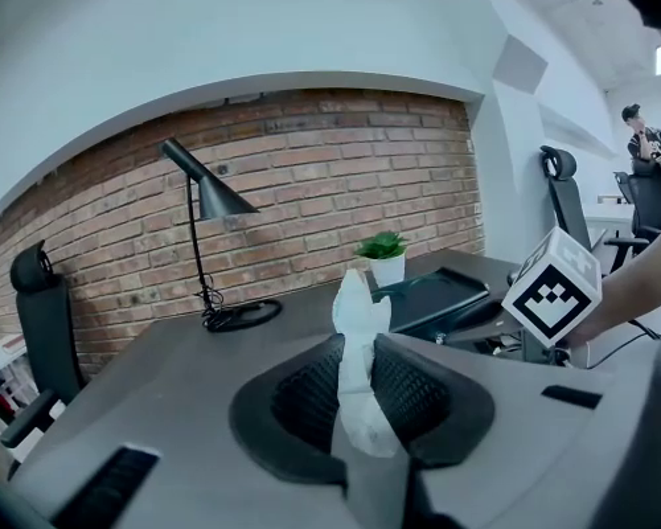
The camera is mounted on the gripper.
how far between the black desk lamp located at 217,196 and pixel 243,69
I need it in meters. Answer: 0.382 m.
Could you check if the black desk lamp located at 217,196 is closer to the camera than 0.34 m? Yes or no? Answer: No.
Judging by depth only, is pixel 390,244 nearer to the viewer than pixel 450,203? Yes or no? Answer: Yes.
Camera-to-pixel 315,266 range (meters)? Answer: 0.711 m.
Can you tell how far pixel 270,193 is from the camera (meters)? Answer: 0.630 m.
